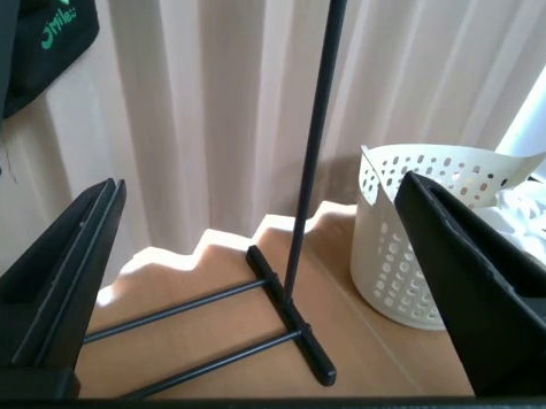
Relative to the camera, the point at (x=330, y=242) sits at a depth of 116 centimeters.
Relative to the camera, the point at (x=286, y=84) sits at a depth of 92 centimeters.
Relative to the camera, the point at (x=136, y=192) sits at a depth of 87 centimeters.
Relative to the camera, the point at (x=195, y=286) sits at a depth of 98 centimeters.
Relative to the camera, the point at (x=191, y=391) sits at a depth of 76 centimeters.
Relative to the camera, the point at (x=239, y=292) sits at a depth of 97 centimeters.
